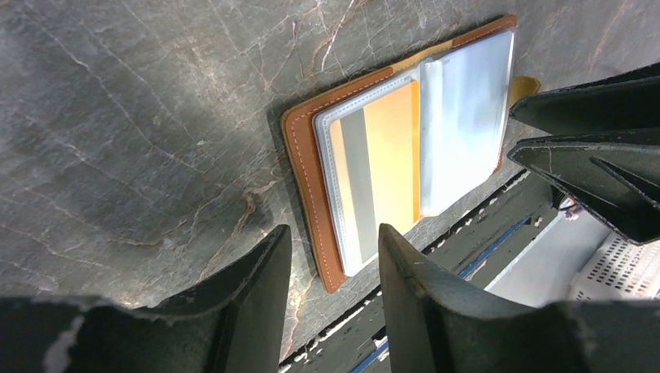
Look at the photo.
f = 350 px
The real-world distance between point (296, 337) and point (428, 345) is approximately 148 mm.
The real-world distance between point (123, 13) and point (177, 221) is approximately 67 mm.
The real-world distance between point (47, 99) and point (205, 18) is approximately 47 mm.
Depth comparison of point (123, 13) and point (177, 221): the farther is point (177, 221).
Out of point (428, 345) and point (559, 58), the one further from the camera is point (559, 58).
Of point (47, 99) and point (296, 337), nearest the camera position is point (47, 99).
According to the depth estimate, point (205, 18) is 106 mm from the camera.
